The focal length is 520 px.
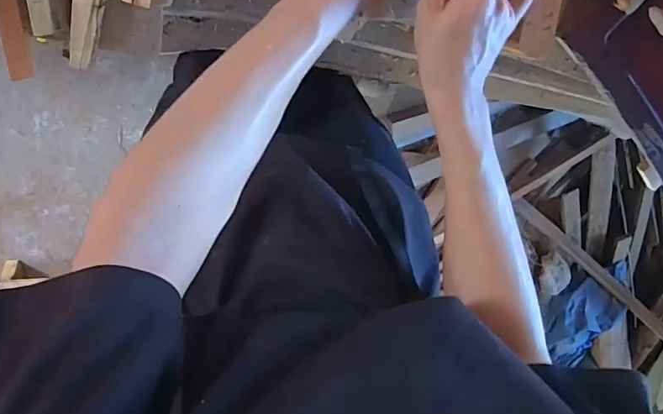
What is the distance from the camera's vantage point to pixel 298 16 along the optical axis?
0.368m

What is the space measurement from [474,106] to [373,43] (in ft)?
1.025

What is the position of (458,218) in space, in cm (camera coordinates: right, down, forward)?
(11.0, 1.1, 44.0)

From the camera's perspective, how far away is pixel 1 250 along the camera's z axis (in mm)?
1576

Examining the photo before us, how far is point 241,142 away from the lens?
34.6 cm

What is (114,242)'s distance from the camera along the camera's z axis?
0.293 m

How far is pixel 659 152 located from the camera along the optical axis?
671mm

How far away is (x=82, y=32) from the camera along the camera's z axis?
45.4 cm

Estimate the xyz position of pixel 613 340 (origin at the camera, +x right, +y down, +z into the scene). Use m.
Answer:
(1.126, 0.575, 1.819)

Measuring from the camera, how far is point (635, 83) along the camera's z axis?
2.029 ft

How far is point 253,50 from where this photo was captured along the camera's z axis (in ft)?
1.169

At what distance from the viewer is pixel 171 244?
0.313m

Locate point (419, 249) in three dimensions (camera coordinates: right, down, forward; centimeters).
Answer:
(9.4, 4.6, 54.7)

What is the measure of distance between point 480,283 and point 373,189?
16.9cm
